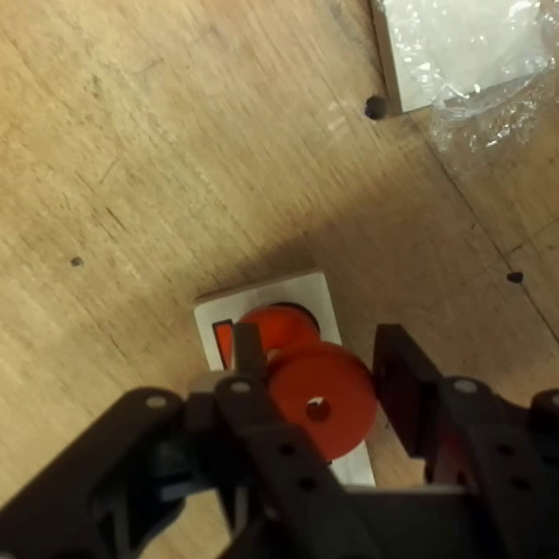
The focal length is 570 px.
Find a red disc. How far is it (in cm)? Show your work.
Position in the image: (319, 377)
Endpoints: (282, 350), (367, 433)
Apparent span = √((367 - 282)² + (433 - 350)²) = 119 px
Real span ≈ 3.3 cm
Distance = focal length × real span / apparent span = 570 × 3.3 / 119 = 15.8 cm
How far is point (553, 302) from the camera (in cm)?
23.6
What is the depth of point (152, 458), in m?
0.11
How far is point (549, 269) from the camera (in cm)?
23.3
